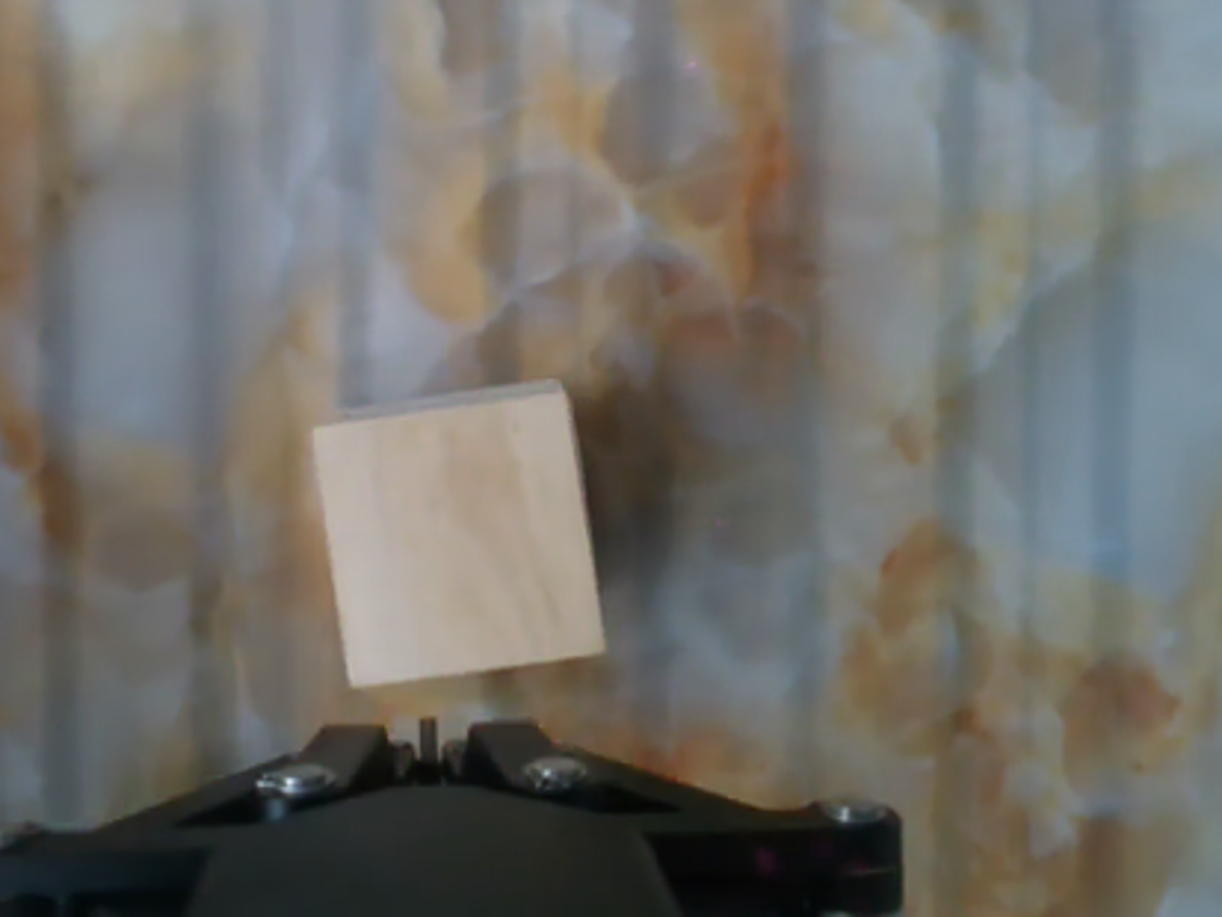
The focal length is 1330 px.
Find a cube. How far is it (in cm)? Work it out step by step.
Position in the image: (460, 533)
Edges: (436, 398), (477, 673)
Apparent span = √((477 - 436)² + (673 - 398)²) = 278 px
True span ≈ 6.3 cm
Distance = focal length × true span / apparent span = 1330 × 6.3 / 278 = 30.1 cm
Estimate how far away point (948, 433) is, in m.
0.356
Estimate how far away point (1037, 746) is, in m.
0.359
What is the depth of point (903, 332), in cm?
35.5
